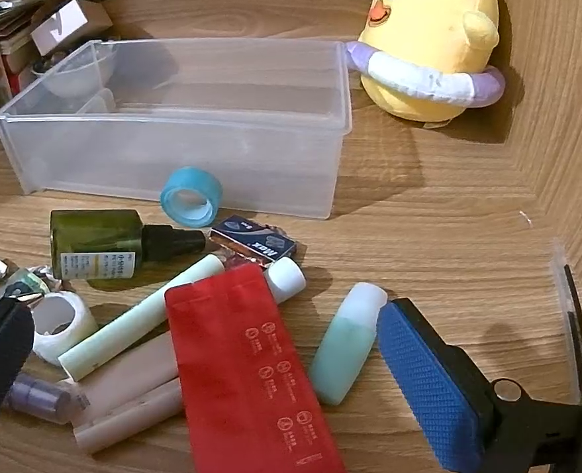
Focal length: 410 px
Is a tape roll in the frame?
Yes.
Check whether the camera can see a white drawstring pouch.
No.
What is the distance between the spot at <389, 124> and the yellow chick plush seen at <430, 40>, measured point to point? Roughly is fine.
Approx. 4 inches.
Who's closer to the camera, the pale green tube seen at <139, 318> or the spot at <265, 20>?
The pale green tube seen at <139, 318>.
Can you tell how far the spot at <0, 285> is from the camera? Roughly is fine.
Approx. 9 inches.
